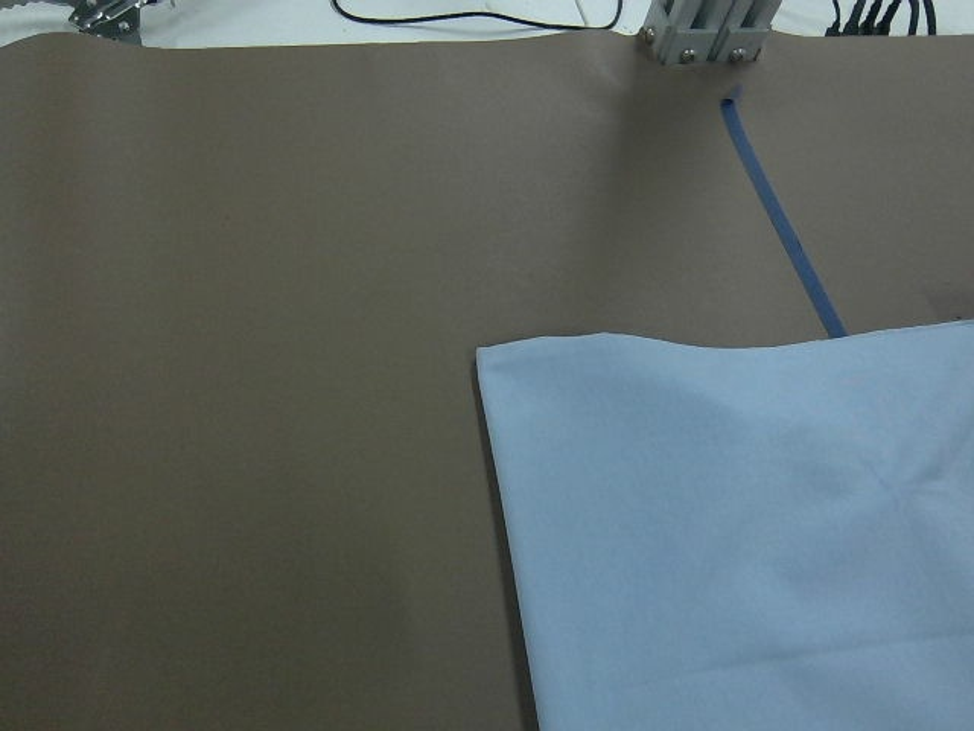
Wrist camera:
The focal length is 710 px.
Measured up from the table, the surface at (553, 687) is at 0.000 metres.
